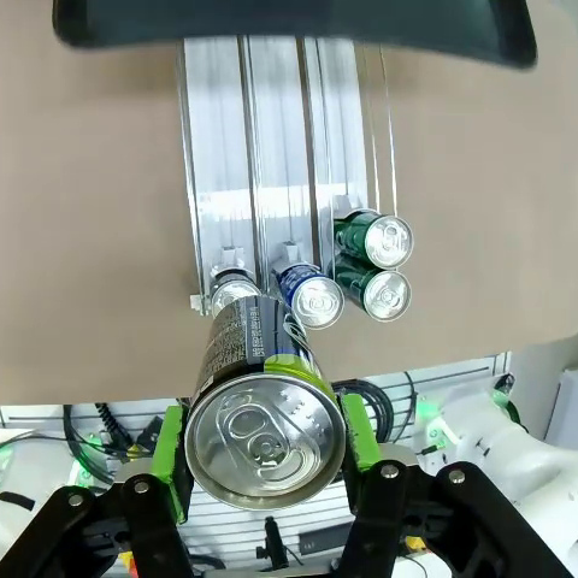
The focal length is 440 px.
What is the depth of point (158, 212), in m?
0.52
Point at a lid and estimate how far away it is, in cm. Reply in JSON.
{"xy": [264, 436], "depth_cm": 12.2}
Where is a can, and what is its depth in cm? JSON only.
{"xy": [379, 292], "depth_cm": 40.9}
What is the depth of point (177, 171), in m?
0.51
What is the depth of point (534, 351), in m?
1.61
